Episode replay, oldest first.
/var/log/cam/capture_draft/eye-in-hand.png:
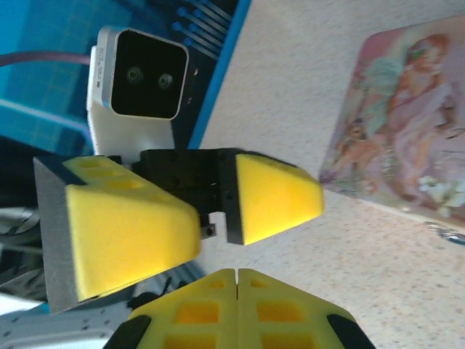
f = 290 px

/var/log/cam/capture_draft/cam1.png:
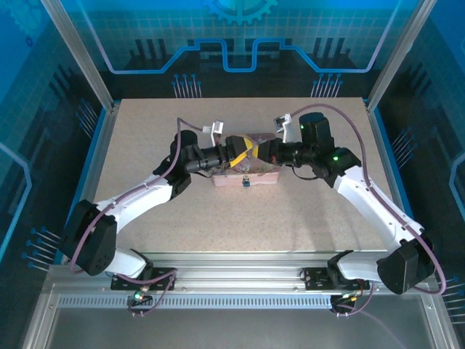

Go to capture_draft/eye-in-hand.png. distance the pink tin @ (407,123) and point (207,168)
19.4 cm
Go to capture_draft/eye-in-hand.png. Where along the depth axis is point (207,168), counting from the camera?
18.6 cm
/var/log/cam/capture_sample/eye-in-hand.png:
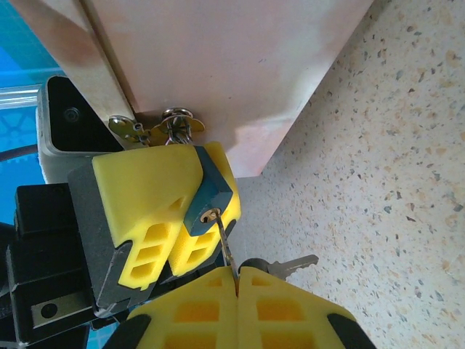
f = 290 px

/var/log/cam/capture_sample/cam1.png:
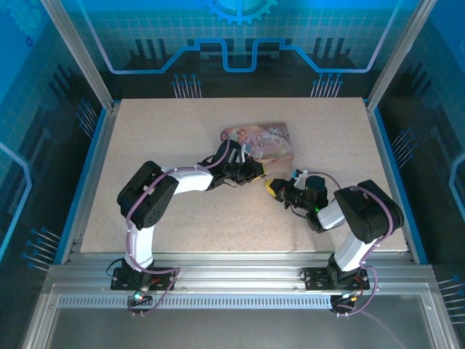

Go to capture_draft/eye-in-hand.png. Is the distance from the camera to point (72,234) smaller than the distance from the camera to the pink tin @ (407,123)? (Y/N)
Y
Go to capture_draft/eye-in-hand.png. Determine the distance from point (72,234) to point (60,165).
3.1 cm
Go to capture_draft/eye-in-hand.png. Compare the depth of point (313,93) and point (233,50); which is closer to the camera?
Point (313,93)
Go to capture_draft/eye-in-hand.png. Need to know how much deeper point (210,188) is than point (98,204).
11.1 cm
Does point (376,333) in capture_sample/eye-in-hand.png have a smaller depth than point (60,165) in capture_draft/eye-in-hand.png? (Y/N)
N
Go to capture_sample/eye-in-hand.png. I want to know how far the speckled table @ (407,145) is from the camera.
10.6 cm
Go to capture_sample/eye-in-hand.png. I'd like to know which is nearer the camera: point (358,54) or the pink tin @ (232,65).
The pink tin @ (232,65)
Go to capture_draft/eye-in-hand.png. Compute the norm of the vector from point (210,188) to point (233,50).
63.3 cm
